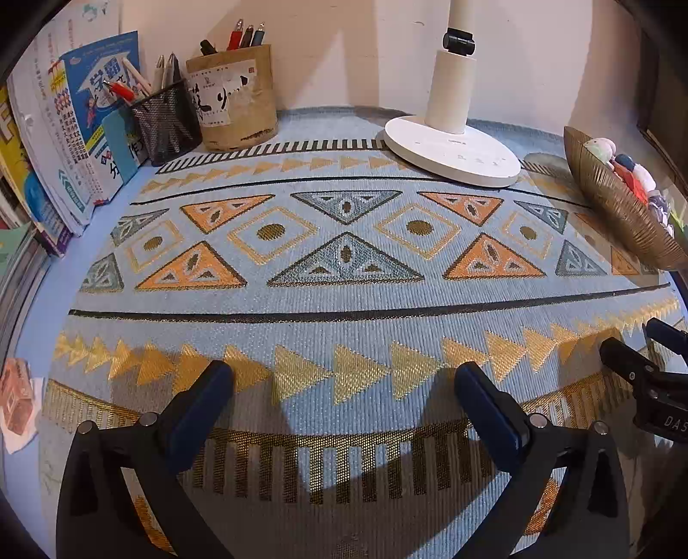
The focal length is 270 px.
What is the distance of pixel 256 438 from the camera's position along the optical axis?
0.328 ft

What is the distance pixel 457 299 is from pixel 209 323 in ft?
0.465

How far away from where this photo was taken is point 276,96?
0.290m

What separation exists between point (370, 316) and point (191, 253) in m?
0.131

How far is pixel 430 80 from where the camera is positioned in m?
0.268

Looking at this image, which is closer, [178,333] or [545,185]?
[178,333]

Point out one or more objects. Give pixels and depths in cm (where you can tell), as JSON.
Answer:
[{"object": "black mesh pen holder", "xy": [166, 121]}, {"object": "small printed card", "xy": [17, 396]}, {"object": "bowl", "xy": [619, 215]}, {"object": "tan pen cup", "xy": [234, 99], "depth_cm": 21.3}]

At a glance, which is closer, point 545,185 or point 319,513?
point 319,513

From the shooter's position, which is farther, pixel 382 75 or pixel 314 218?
pixel 382 75

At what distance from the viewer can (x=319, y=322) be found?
135 mm

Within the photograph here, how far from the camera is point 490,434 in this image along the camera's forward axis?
0.071 metres

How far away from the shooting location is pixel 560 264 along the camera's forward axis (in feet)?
0.532

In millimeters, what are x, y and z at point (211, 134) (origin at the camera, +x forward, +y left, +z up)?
(244, 150, 177)

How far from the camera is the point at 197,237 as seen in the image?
6.93 inches

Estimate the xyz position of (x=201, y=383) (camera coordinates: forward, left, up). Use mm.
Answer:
(87, 53, -37)

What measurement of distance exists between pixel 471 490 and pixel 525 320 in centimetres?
10.4

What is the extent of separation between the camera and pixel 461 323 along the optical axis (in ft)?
0.440

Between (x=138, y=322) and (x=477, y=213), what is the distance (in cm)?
26.5
